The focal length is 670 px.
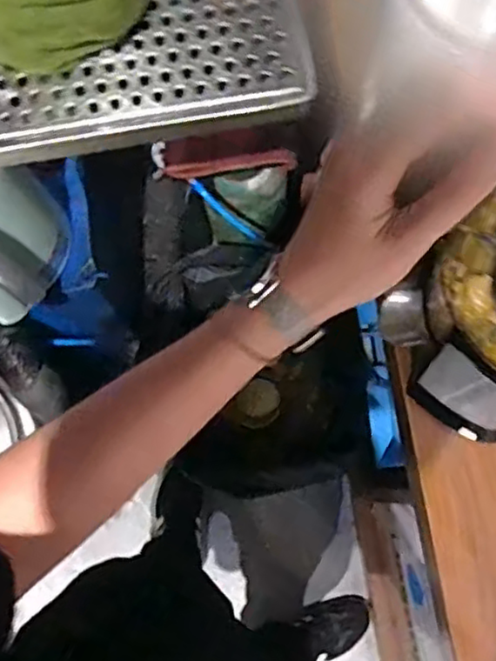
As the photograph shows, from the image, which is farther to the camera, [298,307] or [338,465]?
[338,465]

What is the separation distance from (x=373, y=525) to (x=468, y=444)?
696mm

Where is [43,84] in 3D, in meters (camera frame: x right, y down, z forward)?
(-0.128, -0.154, 0.434)

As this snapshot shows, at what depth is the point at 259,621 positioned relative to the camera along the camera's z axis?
1275 millimetres

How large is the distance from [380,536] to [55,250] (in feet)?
2.593

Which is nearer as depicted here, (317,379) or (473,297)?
(473,297)

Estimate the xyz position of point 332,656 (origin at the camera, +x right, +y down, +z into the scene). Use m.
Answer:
(0.158, 0.606, 1.221)

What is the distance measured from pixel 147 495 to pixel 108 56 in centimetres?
103.1

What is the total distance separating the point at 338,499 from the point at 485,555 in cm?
76.2

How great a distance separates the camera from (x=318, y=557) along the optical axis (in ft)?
4.252

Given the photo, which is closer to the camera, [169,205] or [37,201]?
[37,201]

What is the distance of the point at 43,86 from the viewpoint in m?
0.434

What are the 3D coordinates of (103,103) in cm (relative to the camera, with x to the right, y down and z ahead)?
(-9.1, -14.4, 43.5)

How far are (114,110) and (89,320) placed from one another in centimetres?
55.6

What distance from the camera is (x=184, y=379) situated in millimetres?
346

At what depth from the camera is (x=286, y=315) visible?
1.111 feet

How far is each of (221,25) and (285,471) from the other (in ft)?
2.654

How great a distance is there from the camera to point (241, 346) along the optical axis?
13.54 inches

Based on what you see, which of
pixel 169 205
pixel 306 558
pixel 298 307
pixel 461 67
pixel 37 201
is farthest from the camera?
pixel 306 558

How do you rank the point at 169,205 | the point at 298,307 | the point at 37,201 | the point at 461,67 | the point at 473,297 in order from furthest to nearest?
1. the point at 169,205
2. the point at 37,201
3. the point at 461,67
4. the point at 473,297
5. the point at 298,307

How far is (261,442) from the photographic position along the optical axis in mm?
1120

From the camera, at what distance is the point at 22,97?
0.437 meters

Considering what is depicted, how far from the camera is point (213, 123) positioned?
1.452 feet
